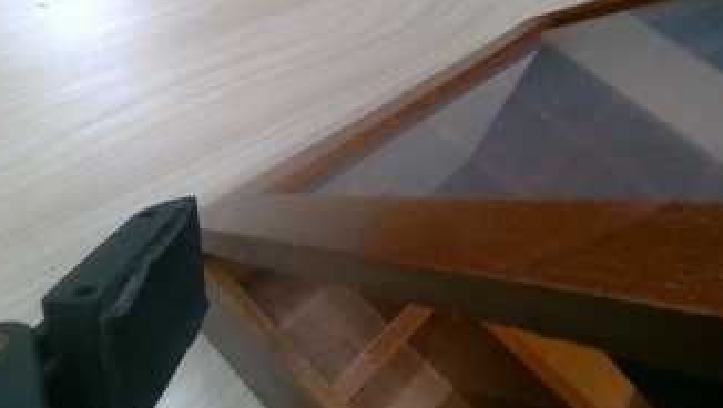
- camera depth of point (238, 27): 32 centimeters
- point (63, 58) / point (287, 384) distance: 23 centimeters
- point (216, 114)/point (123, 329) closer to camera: point (123, 329)
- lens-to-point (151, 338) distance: 7 centimeters
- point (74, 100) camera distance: 24 centimeters
